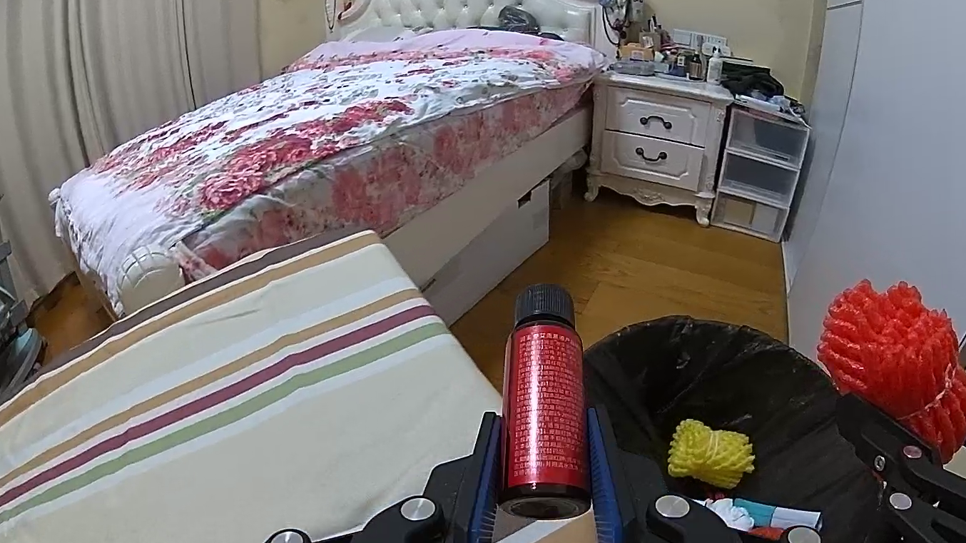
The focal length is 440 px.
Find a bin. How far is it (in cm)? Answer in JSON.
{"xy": [723, 366], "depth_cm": 38.1}
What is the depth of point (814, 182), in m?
1.272
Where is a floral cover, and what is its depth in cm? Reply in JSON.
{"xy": [367, 123], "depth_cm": 70.8}
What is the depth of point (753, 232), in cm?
166.9
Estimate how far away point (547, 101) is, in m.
1.246
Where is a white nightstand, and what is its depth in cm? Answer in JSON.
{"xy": [659, 138], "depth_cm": 155.8}
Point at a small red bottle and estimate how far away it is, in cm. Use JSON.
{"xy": [543, 409], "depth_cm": 11.0}
